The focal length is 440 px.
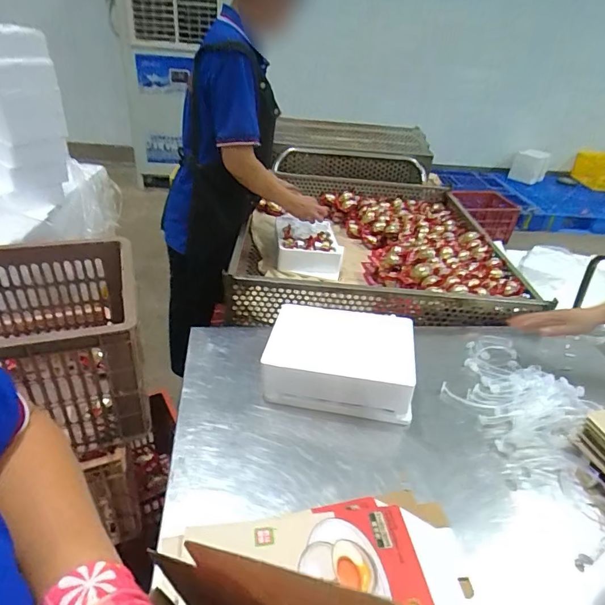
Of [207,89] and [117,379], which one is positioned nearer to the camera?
[117,379]

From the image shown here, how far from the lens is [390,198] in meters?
1.84

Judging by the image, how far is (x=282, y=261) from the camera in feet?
4.59

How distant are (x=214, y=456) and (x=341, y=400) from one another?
232 millimetres

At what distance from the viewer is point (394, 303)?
1058 mm

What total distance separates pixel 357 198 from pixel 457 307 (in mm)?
887

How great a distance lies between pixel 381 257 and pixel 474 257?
1.109 feet

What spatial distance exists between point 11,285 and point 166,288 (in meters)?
1.60

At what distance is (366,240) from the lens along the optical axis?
1644 millimetres

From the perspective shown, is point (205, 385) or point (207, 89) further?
point (207, 89)

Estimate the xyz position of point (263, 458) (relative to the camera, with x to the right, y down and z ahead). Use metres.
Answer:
(-0.061, 0.246, 0.697)

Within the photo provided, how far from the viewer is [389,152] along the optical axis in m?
2.06

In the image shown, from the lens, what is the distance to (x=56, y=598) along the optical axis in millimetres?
236

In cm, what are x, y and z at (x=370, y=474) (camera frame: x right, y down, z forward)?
(10.6, 27.0, 69.4)

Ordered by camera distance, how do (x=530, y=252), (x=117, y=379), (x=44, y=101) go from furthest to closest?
(x=530, y=252)
(x=44, y=101)
(x=117, y=379)

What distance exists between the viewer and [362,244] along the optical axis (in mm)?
1655

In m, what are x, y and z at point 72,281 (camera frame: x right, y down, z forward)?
(-0.438, -0.041, 0.845)

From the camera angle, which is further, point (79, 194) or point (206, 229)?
point (79, 194)

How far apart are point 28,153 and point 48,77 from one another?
313 mm

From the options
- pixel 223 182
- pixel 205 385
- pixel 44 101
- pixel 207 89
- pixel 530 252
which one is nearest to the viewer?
pixel 205 385

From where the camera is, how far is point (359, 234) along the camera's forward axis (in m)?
1.68

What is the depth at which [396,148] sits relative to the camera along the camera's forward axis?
6.872 feet

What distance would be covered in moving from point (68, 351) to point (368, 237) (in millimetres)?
1213
